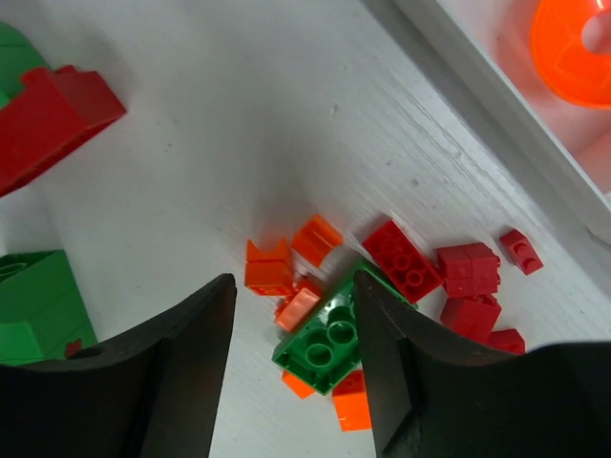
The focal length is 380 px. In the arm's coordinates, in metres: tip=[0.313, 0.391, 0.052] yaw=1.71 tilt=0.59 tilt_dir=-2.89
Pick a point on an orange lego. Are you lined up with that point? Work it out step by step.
Orange lego: pixel (317, 239)
Spot straight below the gripper: (297, 267)
Error right in the picture: about 0.008 m
Error up in the picture: about 0.013 m
Picture right, in the arm's axes = (cos(yaw), sin(yaw)) = (cos(1.71), sin(1.71)) = (-0.139, 0.990)
Picture up, in the arm's axes = (-sin(yaw), cos(yaw)) = (-0.990, -0.139)
Move = error right * picture right + error up * picture up = 0.008 * (-0.139, 0.990) + 0.013 * (-0.990, -0.139) = (-0.014, 0.006) m
Target = tip + move = (0.313, 0.391) + (-0.014, 0.006) = (0.299, 0.397) m
Length of the move = sqrt((-0.014)^2 + 0.006^2) = 0.015 m
Lined up (within 0.02 m)? 0.015 < 0.02, so yes
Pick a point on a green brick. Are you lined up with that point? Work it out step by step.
Green brick: pixel (321, 353)
Spot straight below the gripper: (297, 267)
Error right in the picture: about 0.010 m
Error up in the picture: about -0.044 m
Picture right, in the arm's axes = (cos(yaw), sin(yaw)) = (cos(1.71), sin(1.71)) = (-0.139, 0.990)
Picture up, in the arm's axes = (-sin(yaw), cos(yaw)) = (-0.990, -0.139)
Move = error right * picture right + error up * picture up = 0.010 * (-0.139, 0.990) + (-0.044) * (-0.990, -0.139) = (0.042, 0.016) m
Target = tip + move = (0.313, 0.391) + (0.042, 0.016) = (0.355, 0.407) m
Length of the move = sqrt(0.042^2 + 0.016^2) = 0.045 m
Lined up (within 0.02 m)? 0.045 >= 0.02, so no
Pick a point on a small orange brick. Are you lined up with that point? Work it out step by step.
Small orange brick: pixel (296, 384)
Spot straight below the gripper: (297, 267)
Error right in the picture: about -0.003 m
Error up in the picture: about -0.062 m
Picture right, in the arm's axes = (cos(yaw), sin(yaw)) = (cos(1.71), sin(1.71)) = (-0.139, 0.990)
Picture up, in the arm's axes = (-sin(yaw), cos(yaw)) = (-0.990, -0.139)
Move = error right * picture right + error up * picture up = -0.003 * (-0.139, 0.990) + (-0.062) * (-0.990, -0.139) = (0.062, 0.006) m
Target = tip + move = (0.313, 0.391) + (0.062, 0.006) = (0.375, 0.397) m
Length of the move = sqrt(0.062^2 + 0.006^2) = 0.062 m
Lined up (within 0.02 m)? 0.062 >= 0.02, so no
